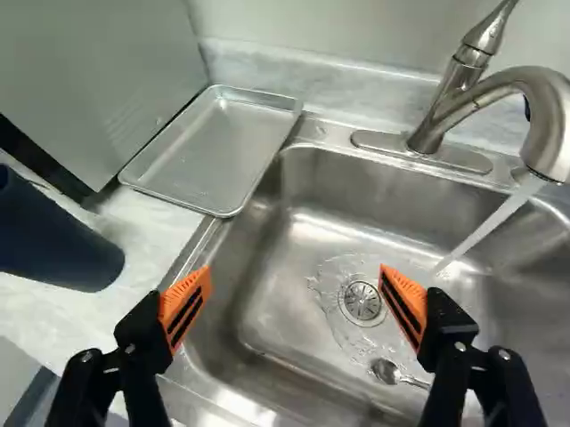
(1) how far the spot at (270,188) from the empty metal tray seen at (214,149)
Solution: 13.4cm
(2) Please verify whether the lens is less than 17cm from the spoon seen at (386,370). (yes/no)
Solution: no
(3) how far is it the dark cup seen at (56,233) to the spot at (329,14)
Solution: 51.5cm
(4) Distance between the sink seen at (304,248) and the spoon seen at (386,370) please
Solution: 29.7cm
(5) Is it the empty metal tray seen at (214,149) or the dark cup seen at (56,233) that's closer to the camera?
Solution: the dark cup
